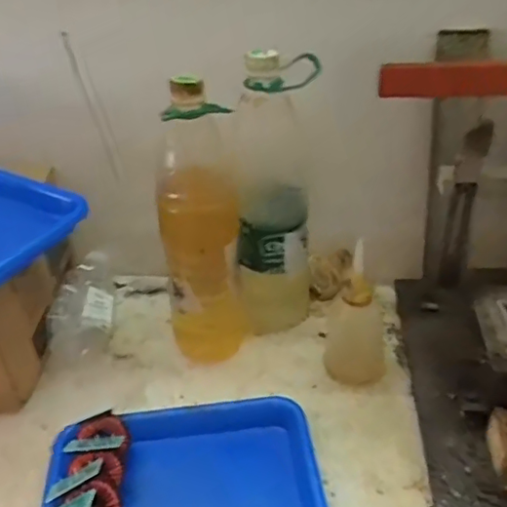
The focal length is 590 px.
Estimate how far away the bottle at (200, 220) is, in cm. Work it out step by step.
Edge pixels: (185, 77), (208, 363)
True size ≈ 29.3 cm
Apparent size = √((208 − 185)² + (363 − 77)²) = 287 px
Distance = focal length × true size ÷ apparent size = 590 × 29.3 ÷ 287 = 60.2 cm
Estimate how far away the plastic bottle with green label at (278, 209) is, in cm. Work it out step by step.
Edge pixels: (276, 50), (261, 334)
True size ≈ 31.2 cm
Apparent size = √((276 − 261)² + (334 − 50)²) = 284 px
Distance = focal length × true size ÷ apparent size = 590 × 31.2 ÷ 284 = 64.8 cm
